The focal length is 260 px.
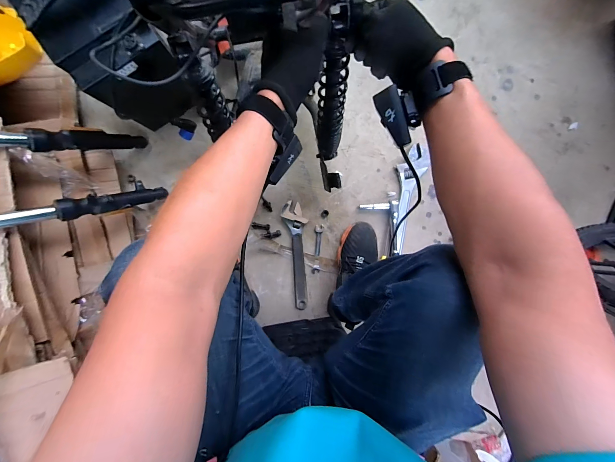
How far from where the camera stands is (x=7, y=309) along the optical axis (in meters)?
0.45

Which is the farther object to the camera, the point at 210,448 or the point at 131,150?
the point at 131,150

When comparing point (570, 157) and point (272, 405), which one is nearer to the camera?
point (272, 405)

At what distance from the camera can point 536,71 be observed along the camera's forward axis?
2.403ft

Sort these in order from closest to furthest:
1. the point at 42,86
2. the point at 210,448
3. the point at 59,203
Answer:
the point at 210,448 < the point at 59,203 < the point at 42,86

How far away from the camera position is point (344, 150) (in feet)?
2.33

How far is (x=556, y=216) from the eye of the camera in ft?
0.65

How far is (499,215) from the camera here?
0.715 ft

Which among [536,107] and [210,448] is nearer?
[210,448]

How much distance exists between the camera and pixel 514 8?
690mm

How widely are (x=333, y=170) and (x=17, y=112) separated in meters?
0.74

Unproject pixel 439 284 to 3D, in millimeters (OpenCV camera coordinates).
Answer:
(143, 58, 283)

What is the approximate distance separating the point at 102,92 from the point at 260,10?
15.04 inches

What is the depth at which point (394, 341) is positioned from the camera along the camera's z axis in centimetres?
31.6

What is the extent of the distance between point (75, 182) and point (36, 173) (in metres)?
0.06

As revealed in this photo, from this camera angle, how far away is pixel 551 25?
70.9 centimetres

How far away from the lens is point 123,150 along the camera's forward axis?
0.65 m

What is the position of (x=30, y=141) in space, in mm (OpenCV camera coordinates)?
(-513, -166, 484)

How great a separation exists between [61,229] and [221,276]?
60.4cm

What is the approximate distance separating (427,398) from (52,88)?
0.96 metres

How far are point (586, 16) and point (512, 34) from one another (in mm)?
240

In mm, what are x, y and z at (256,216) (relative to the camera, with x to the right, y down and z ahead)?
(-137, -40, 703)

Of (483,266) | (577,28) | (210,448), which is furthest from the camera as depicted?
(577,28)
